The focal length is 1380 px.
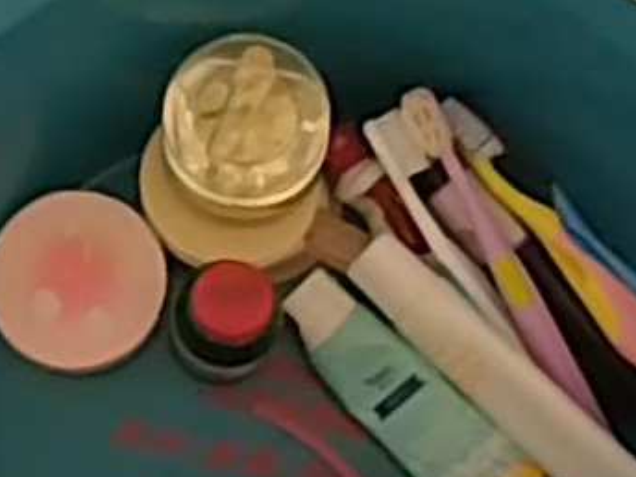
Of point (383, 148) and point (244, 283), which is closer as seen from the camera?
point (244, 283)

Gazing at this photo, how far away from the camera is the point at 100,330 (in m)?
0.570

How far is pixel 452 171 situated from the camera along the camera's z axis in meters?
0.565

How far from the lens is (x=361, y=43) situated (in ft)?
1.943

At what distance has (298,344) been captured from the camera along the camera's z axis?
586 mm

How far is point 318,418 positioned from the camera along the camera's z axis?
58.8 cm

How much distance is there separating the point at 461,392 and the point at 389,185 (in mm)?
90

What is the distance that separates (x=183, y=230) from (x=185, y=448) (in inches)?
3.71

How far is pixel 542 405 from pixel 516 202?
3.28 inches

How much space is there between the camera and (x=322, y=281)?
573 millimetres

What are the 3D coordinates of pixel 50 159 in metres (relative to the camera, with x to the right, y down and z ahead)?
(-0.115, -0.034, 0.590)

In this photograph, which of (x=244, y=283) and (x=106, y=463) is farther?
(x=106, y=463)

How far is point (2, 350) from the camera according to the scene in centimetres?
57.7

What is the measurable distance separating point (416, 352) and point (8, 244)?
0.175 m

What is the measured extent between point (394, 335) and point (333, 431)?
0.052 metres

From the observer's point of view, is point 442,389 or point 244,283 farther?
point 442,389

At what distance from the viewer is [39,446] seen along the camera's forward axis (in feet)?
1.912

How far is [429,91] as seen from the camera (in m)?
0.556

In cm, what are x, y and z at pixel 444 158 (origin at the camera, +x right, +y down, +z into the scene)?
(5.1, -3.2, 55.8)

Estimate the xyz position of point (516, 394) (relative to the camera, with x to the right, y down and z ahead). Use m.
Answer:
(0.081, 0.064, 0.566)

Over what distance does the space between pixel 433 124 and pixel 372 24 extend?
60mm
